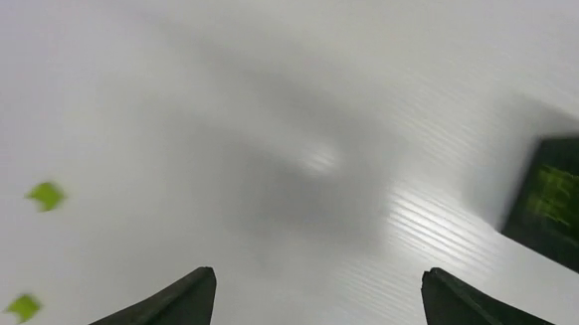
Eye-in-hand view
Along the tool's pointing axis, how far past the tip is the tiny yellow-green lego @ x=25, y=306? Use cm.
7.2 centimeters
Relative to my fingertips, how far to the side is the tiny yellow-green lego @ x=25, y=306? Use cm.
left: 23.8 centimeters
